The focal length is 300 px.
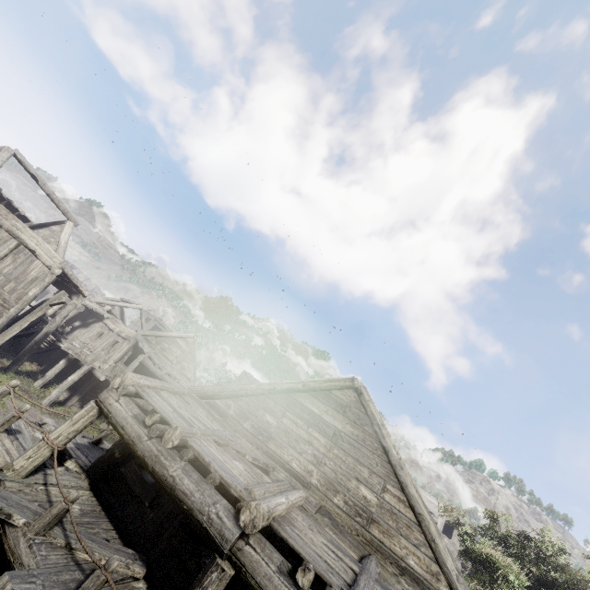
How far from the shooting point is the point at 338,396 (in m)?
8.21

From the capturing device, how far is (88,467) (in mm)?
7629

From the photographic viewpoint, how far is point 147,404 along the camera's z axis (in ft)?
69.3

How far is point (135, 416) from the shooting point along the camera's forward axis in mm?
6508

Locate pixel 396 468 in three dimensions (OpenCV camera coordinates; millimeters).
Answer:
(2359, 4024, 6832)

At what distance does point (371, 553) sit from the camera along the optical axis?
6.04 metres

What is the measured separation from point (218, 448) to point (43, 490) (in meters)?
3.70

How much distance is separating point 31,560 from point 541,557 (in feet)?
63.7

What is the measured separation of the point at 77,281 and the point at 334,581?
19.3m

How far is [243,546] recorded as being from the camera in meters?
4.65

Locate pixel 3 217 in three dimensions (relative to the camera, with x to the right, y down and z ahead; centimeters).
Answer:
(-1391, -371, 1406)

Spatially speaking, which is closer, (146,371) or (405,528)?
(405,528)

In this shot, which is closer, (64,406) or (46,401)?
(46,401)

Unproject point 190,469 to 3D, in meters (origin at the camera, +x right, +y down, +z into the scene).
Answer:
(-1.97, 3.29, 5.56)

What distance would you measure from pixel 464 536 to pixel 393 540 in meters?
13.1

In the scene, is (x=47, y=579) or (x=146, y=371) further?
(x=146, y=371)

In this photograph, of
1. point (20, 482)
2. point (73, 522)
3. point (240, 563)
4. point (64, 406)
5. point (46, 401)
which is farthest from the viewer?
point (64, 406)

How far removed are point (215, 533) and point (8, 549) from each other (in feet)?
11.5

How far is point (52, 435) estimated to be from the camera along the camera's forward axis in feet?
20.7

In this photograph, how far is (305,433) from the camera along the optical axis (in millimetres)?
7820

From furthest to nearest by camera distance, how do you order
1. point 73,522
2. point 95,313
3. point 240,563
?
1. point 95,313
2. point 73,522
3. point 240,563

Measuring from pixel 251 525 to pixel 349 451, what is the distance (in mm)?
3376

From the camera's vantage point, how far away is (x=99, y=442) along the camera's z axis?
33.0ft
